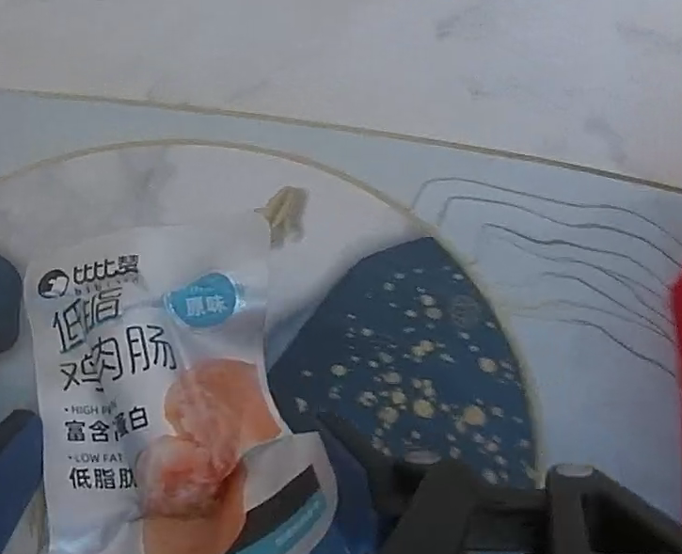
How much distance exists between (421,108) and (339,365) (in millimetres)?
139

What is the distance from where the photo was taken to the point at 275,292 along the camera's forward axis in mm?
240

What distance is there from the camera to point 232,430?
132 millimetres

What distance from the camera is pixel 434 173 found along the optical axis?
0.286 metres

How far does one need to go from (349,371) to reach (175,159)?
4.54 inches

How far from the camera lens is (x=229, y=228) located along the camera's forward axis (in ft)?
0.517

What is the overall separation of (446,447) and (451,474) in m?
0.124

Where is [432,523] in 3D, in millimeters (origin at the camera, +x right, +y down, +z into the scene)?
(12, 29, 79)

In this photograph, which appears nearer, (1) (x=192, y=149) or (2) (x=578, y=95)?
(1) (x=192, y=149)

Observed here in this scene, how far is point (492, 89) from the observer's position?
1.071ft

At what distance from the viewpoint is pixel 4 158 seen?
0.871ft

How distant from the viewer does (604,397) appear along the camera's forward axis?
0.753 ft

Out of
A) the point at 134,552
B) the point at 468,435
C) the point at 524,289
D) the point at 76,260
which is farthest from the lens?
the point at 524,289

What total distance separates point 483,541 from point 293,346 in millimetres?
146

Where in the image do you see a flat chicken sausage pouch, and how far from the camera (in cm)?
[165, 402], 13.5 cm

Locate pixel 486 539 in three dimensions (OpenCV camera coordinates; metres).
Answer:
(0.020, 0.034, 0.087)

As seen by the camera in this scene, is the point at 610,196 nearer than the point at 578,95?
Yes

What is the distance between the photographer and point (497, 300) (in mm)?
249
